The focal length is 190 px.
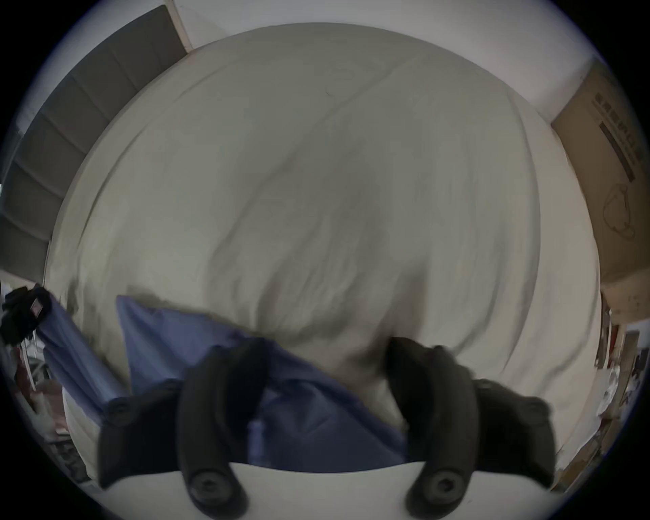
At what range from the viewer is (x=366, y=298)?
10.0 cm

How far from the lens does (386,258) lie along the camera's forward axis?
10.5cm

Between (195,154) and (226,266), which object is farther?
(195,154)

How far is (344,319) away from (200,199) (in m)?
0.126

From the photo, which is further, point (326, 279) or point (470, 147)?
point (470, 147)

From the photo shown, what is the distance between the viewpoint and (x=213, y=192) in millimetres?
117

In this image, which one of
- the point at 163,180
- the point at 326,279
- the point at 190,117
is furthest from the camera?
the point at 190,117

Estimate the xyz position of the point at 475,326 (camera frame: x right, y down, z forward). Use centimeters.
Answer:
(9.8, 4.3, 9.6)

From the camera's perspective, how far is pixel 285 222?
11.0 centimetres

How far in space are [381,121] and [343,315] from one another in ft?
0.505

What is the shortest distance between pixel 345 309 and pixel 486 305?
0.320 ft

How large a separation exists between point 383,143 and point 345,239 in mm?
85

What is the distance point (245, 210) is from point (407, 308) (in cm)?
11.3

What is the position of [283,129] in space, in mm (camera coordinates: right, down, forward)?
(-33, -104, 128)

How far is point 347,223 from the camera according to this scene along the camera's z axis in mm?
109

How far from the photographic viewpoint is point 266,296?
10.4 centimetres

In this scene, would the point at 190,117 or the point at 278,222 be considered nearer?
the point at 278,222

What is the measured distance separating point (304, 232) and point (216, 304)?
2.81 inches

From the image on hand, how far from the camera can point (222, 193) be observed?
0.116 m

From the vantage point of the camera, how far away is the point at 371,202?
112mm

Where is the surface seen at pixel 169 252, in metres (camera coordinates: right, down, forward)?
(-0.110, -0.005, 0.108)

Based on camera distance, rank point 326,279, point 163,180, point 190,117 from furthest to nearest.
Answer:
point 190,117
point 163,180
point 326,279

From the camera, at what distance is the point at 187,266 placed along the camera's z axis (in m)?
0.106
